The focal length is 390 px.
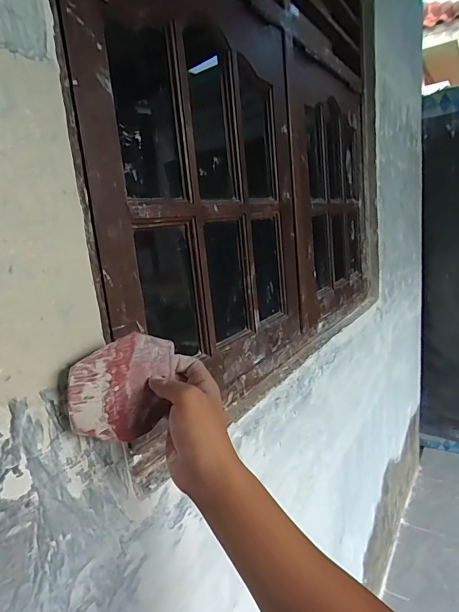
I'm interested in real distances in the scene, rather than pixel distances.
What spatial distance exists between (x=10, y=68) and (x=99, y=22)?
157mm

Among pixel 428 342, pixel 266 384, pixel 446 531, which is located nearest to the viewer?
pixel 266 384

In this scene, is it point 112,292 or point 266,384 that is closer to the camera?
point 112,292

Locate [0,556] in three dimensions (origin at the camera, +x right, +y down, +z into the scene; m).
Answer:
(-0.180, 0.197, 0.307)

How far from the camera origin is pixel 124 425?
1.193ft

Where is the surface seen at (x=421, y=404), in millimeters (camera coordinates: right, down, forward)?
(1064, 547, 2163)

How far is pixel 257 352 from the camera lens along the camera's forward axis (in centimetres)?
69.3

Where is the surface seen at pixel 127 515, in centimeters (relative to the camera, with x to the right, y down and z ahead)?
(-10.7, 22.0, 41.0)

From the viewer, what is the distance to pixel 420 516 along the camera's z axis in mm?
1746

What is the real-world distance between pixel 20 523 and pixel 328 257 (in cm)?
83.8

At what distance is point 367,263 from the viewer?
1.24 m

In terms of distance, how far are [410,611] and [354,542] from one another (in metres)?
0.54

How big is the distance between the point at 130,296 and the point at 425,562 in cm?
176.9

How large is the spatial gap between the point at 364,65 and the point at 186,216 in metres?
0.93

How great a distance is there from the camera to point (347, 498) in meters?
1.09

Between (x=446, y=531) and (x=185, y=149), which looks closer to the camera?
(x=185, y=149)

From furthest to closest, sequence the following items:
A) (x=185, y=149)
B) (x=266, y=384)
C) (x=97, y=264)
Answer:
1. (x=266, y=384)
2. (x=185, y=149)
3. (x=97, y=264)

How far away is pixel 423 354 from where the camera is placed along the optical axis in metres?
2.04

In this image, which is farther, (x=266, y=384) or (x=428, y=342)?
(x=428, y=342)

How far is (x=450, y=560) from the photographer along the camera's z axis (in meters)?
1.57

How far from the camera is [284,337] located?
78.3 cm

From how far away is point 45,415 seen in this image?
0.34 meters

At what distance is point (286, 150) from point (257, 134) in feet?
0.21
